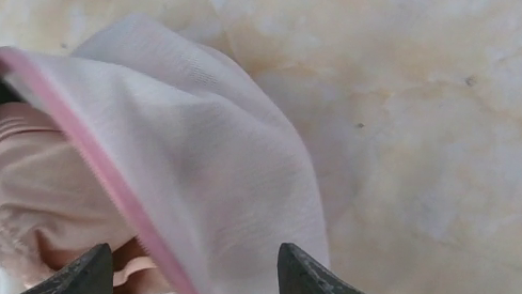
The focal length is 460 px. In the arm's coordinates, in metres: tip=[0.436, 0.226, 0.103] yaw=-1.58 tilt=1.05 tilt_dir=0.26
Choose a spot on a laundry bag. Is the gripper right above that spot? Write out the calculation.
Laundry bag: pixel (186, 143)
Going straight down, the gripper lands at: (195, 252)
Error right in the image ≈ -0.003 m
Error up in the image ≈ 0.036 m
Image right, in the arm's axes = (cos(yaw), sin(yaw)) = (cos(-1.58), sin(-1.58)) = (-0.009, -1.000)
Image up, in the arm's axes = (-sin(yaw), cos(yaw)) = (1.000, -0.009)
Move = error right × image right + error up × image up = -0.003 × (-0.009, -1.000) + 0.036 × (1.000, -0.009) = (0.036, 0.003) m
Goal = tip + move = (0.436, 0.226) + (0.036, 0.003) = (0.472, 0.229) m
Distance to move = √(0.036² + 0.003²) = 0.036 m
Lined up (within 0.02 m)? 0.036 ≥ 0.02, so no
